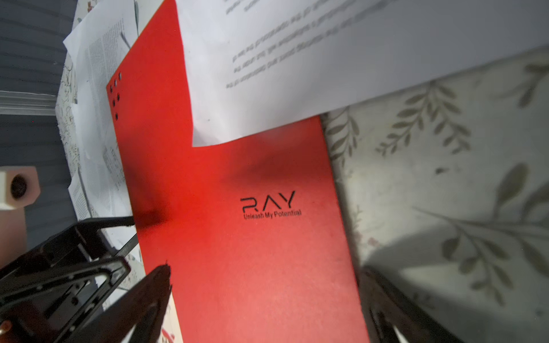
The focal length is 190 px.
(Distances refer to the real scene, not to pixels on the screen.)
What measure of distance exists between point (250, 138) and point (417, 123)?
8.1cm

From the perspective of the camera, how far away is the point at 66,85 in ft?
1.444

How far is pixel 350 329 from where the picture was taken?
0.099 metres

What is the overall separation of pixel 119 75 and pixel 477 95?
29.2 cm

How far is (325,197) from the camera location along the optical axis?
9.8 centimetres

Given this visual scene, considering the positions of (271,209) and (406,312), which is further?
(271,209)

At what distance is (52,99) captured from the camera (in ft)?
1.965

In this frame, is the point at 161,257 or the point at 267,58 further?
the point at 161,257

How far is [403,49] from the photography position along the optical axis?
73mm

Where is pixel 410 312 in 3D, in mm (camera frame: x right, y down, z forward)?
(50, 47, 66)

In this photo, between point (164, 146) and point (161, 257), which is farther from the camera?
point (161, 257)

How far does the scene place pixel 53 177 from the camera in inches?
23.41

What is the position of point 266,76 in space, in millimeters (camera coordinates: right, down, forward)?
(1, -47, 107)

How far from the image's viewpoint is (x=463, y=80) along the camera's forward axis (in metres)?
0.065

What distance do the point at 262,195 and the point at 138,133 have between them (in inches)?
6.50

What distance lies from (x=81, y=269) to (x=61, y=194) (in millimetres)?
686

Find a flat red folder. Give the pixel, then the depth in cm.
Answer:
(237, 267), 13.9 cm

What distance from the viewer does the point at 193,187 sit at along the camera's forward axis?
0.156 meters
